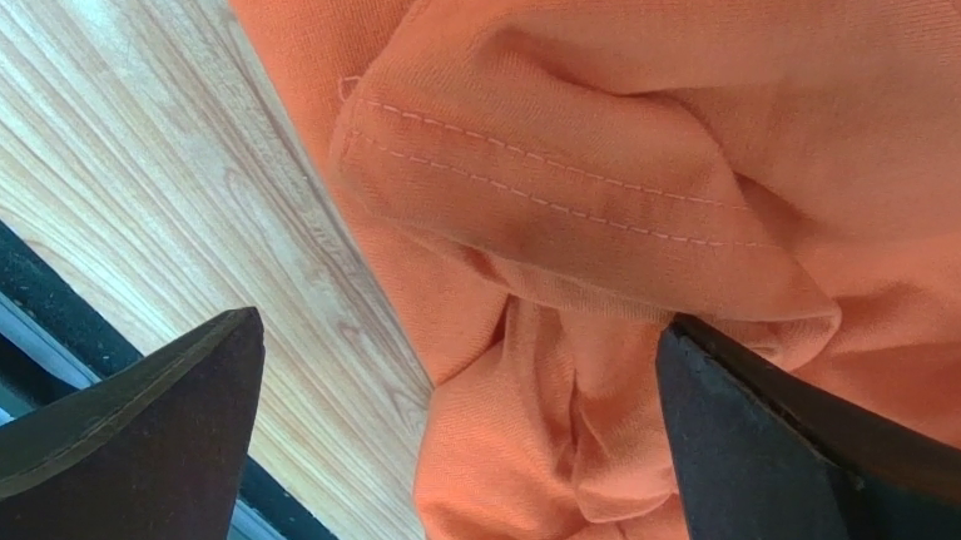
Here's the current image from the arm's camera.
Question: What is the projected distance from the fingertips to the orange cloth near (644, 103) along the approach direction in centimetres?
Answer: 2.4 cm

Question: Tell me which way, left or right, the TCP should go for the orange cloth near (644, 103).
Answer: right

